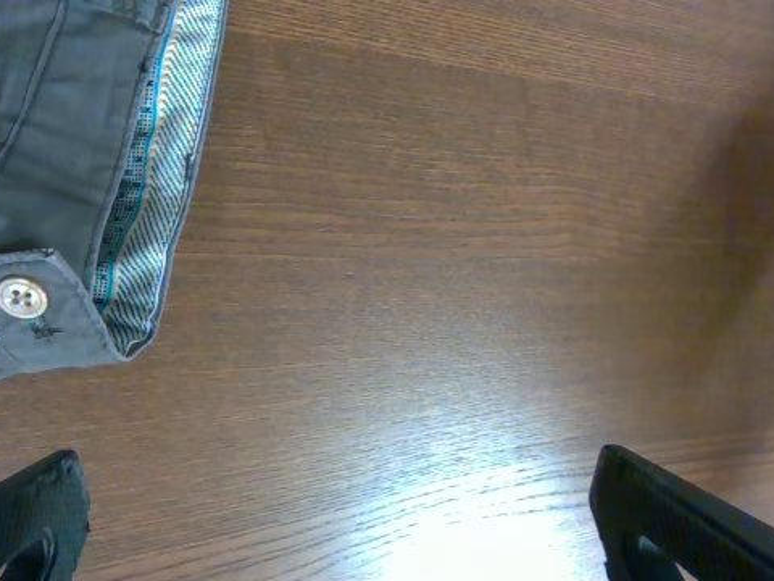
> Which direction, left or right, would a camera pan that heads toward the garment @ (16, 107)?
left
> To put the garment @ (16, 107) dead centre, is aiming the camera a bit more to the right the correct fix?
no
